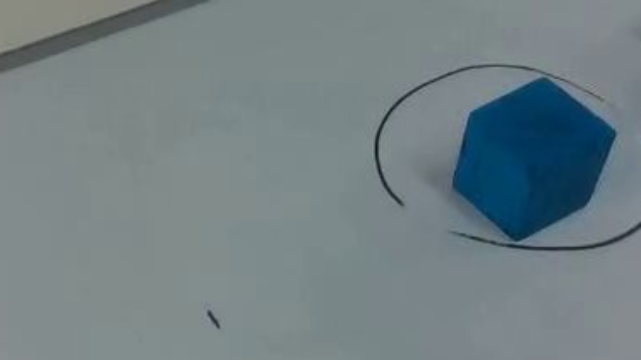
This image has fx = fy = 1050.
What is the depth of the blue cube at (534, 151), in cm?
48.6
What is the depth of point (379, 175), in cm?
54.8
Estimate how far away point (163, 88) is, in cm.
60.0
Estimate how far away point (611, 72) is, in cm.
60.1
